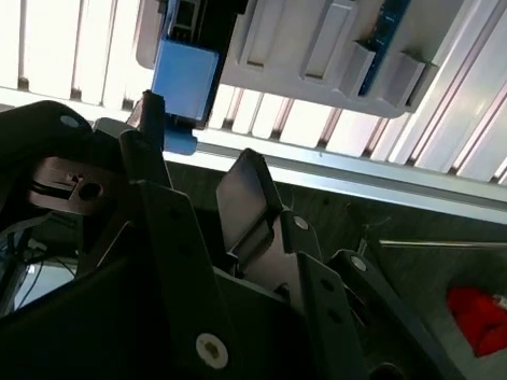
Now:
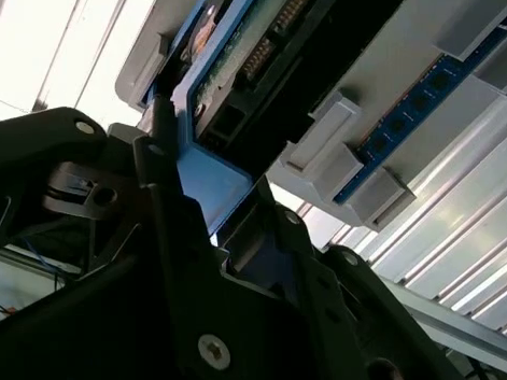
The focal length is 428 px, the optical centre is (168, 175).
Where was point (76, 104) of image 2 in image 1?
[107, 79]
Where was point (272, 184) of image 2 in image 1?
[297, 100]
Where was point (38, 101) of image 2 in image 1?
[73, 89]
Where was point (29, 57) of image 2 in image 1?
[57, 50]
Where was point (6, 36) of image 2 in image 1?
[35, 38]
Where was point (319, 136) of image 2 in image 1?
[325, 39]
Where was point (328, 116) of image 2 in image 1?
[328, 18]
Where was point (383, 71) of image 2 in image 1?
out of view
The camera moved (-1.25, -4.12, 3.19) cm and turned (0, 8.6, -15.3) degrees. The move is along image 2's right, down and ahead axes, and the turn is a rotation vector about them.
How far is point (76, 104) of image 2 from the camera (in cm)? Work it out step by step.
Match in image 1: (107, 79)
Lens distortion: small
Corrected for the turn = (107, 79) rotated by (0, -8.6, 15.3) degrees = (69, 55)
Parallax in y = 55 - 104 = -49 px
Pixels from centre = 55 - 175 = -120 px
Depth = (focal length * move down - pixels from centre * move ahead) / parallax = (428 * (-4.12) - (-120) * 3.19) / (-49) = (-1763.36 - (-382.8)) / (-49) = -1380.56 / (-49) = 28.2 cm
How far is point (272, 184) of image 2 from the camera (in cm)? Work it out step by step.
Match in image 1: (297, 100)
Lens distortion: small
Corrected for the turn = (297, 100) rotated by (0, -8.6, 15.3) degrees = (245, 130)
Parallax in y = 130 - 184 = -54 px
Pixels from centre = 130 - 175 = -45 px
Depth = (focal length * move down - pixels from centre * move ahead) / parallax = (428 * (-4.12) - (-45) * 3.19) / (-54) = (-1763.36 - (-143.55)) / (-54) = -1619.81 / (-54) = 30.0 cm
